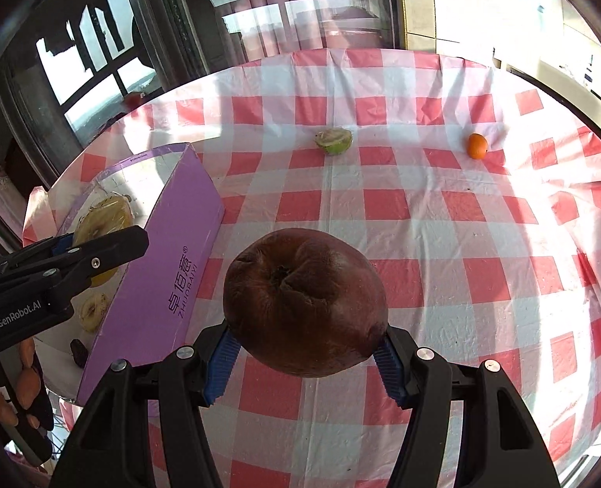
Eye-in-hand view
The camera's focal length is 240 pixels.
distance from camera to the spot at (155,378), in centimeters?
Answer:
6.2 cm.
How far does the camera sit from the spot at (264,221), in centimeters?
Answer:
31.2 cm.
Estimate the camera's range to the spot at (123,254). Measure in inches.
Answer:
4.2 in.
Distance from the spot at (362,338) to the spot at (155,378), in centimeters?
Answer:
7.3 cm.
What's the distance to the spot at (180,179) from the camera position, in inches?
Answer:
8.8 in.
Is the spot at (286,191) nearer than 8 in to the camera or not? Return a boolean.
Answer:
False
